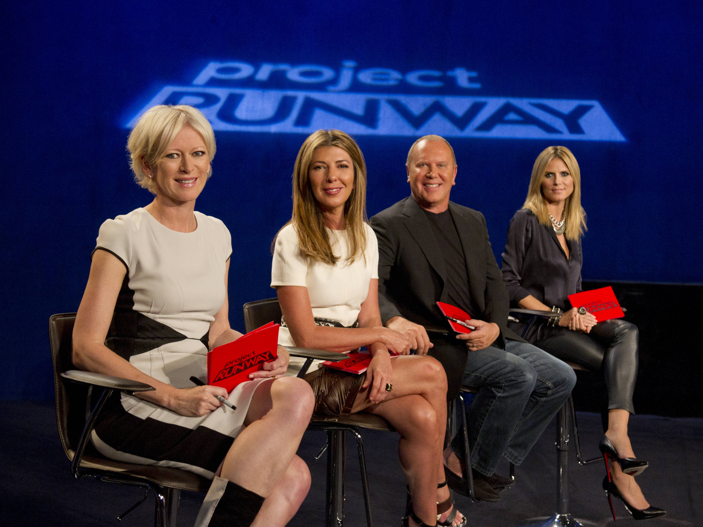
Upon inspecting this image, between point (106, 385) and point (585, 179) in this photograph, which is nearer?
point (106, 385)

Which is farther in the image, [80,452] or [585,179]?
[585,179]

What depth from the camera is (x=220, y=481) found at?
141 cm

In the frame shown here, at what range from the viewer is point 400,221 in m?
2.48

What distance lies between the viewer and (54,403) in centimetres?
418

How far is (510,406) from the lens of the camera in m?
2.28

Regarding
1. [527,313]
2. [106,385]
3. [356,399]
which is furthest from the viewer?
[527,313]

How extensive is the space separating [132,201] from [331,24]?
70.6 inches

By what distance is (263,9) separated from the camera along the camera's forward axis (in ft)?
14.0

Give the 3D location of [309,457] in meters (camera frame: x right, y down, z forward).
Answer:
(-0.21, 1.00, 3.26)

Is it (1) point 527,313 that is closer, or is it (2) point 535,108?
(1) point 527,313

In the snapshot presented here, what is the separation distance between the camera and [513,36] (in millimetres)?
4161

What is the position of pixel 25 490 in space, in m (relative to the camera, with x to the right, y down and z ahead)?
(-1.38, 0.96, 2.72)

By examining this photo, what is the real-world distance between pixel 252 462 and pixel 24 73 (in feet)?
12.6

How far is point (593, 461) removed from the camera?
7.88 feet

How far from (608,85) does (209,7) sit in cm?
269

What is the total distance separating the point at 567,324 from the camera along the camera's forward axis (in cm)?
263

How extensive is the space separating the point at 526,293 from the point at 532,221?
1.12 ft

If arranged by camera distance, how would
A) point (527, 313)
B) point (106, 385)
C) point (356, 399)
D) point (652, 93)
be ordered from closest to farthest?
point (106, 385)
point (356, 399)
point (527, 313)
point (652, 93)

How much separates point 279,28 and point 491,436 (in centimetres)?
311

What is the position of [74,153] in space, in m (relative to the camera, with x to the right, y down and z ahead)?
(-1.85, -0.74, 4.29)

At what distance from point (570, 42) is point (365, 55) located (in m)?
1.35

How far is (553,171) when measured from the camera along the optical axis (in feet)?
9.55
